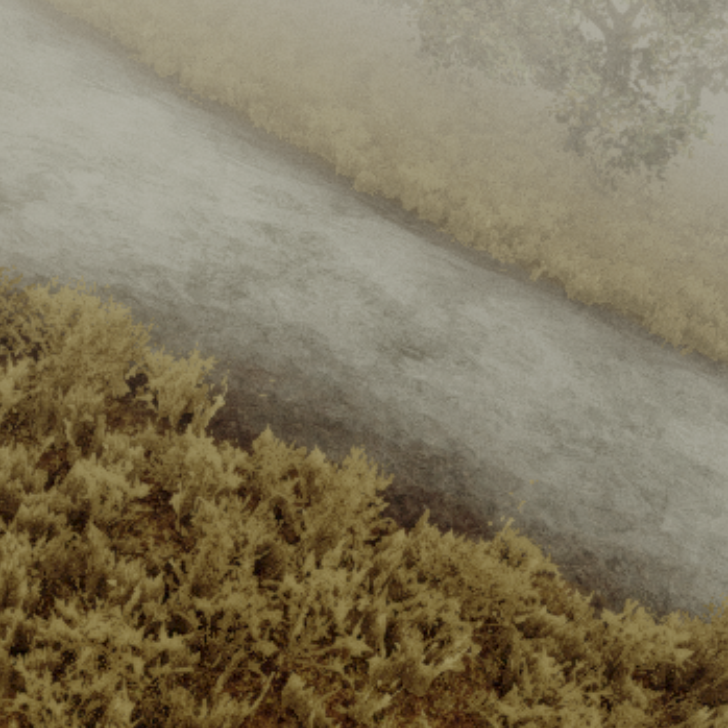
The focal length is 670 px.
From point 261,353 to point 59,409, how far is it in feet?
7.02

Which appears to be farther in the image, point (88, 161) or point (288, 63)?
point (288, 63)

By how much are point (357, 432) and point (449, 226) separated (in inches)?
232

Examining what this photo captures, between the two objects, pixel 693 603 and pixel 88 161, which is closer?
pixel 693 603

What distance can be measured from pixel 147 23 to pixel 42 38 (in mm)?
1950

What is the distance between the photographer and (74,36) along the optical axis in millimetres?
11528

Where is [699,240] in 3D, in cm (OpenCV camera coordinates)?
(759, -286, 1514)

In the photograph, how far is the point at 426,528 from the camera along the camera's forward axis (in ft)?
15.5

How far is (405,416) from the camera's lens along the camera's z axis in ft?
20.4

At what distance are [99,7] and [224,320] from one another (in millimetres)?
9631

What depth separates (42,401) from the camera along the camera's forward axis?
13.8 feet

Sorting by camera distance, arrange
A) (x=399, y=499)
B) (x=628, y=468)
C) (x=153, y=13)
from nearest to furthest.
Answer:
(x=399, y=499) < (x=628, y=468) < (x=153, y=13)

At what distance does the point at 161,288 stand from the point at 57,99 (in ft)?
16.1

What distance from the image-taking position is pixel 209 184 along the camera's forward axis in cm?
879

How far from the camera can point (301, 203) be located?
939 cm

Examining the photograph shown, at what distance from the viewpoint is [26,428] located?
432 cm

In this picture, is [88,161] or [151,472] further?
[88,161]

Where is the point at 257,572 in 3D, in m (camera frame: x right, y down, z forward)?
(-0.65, 1.25, 4.18)

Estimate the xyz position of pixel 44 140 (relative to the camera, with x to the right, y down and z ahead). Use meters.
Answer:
(-3.98, -2.80, 7.99)

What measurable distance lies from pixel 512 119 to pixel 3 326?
55.4ft

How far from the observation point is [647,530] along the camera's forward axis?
6.26 meters

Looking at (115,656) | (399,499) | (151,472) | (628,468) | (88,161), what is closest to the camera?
(115,656)

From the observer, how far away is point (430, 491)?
17.9 feet
